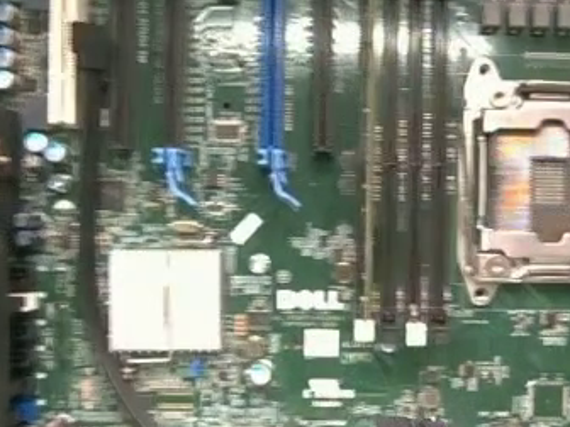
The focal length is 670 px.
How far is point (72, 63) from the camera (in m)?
0.260
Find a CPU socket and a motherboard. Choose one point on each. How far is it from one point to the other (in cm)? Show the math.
CPU socket: at (547, 187), depth ≈ 28.1 cm
Motherboard: at (416, 182), depth ≈ 27.9 cm
Gap in the image plane ≈ 5.5 cm
Depth gap = 28.1 - 27.9 = 0.2 cm
Distance = √(gap in the image plane² + depth gap²) = √(5.5² + 0.2²) = 5.5 cm
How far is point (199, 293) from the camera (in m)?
0.272
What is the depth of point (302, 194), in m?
0.279
